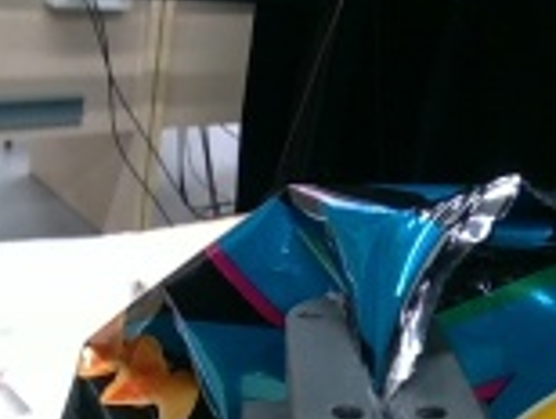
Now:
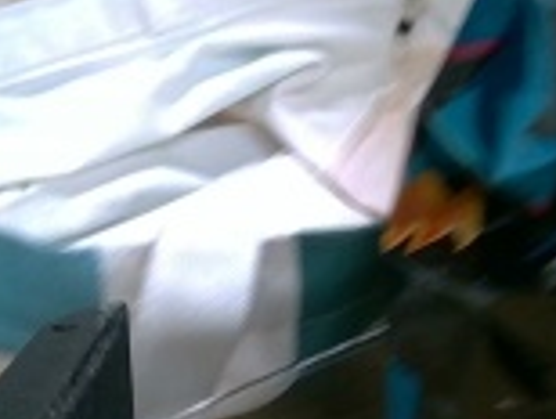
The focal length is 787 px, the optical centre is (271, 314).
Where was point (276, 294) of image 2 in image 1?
out of view
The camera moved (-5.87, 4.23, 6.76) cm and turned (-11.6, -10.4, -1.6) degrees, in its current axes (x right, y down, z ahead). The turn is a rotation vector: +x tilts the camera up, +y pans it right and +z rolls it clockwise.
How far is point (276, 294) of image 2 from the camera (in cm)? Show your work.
In image 1: out of view, so can't triangulate
Depth by eye ≈ 19.0 cm
